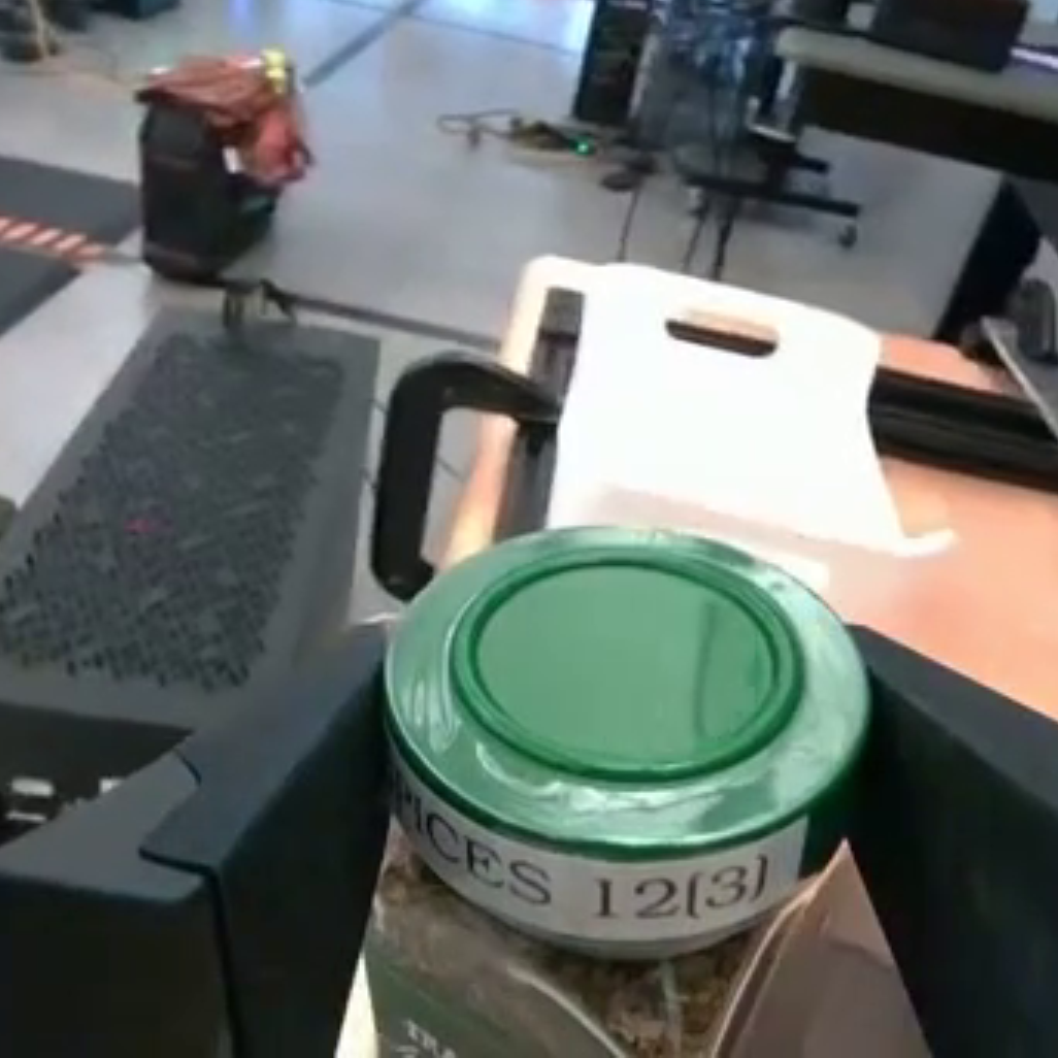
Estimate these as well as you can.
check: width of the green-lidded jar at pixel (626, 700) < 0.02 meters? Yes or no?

No

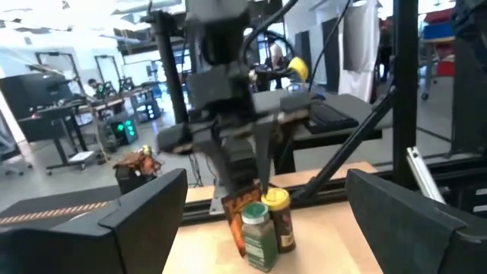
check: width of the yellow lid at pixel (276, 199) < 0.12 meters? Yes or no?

Yes

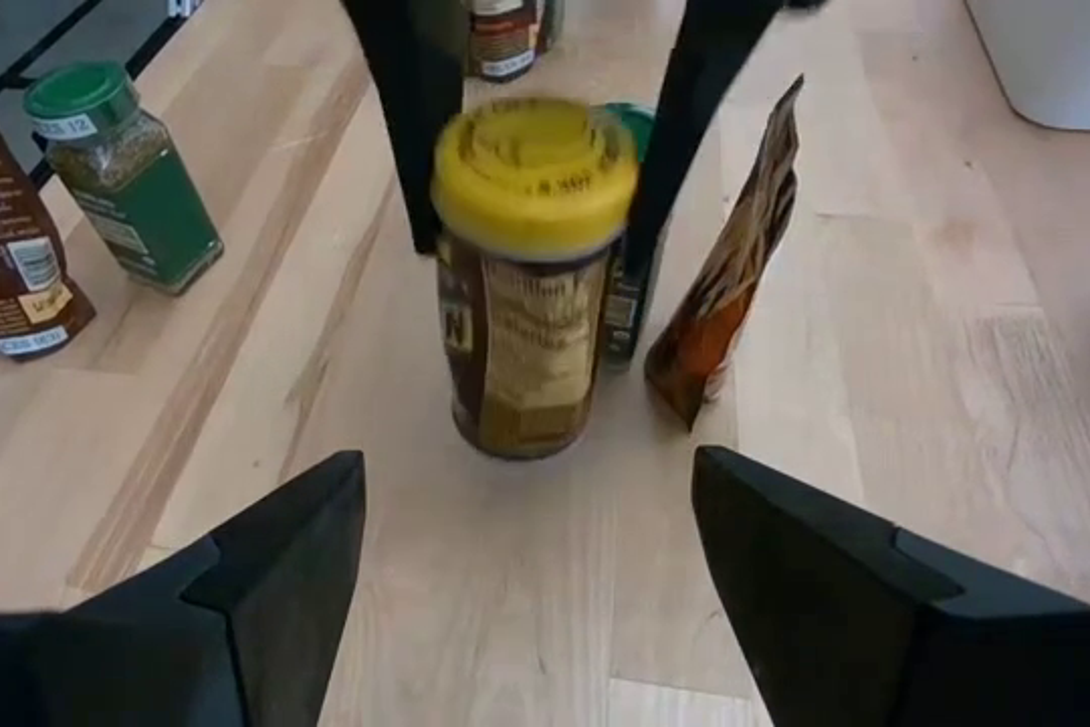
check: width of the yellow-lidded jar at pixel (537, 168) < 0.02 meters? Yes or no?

No

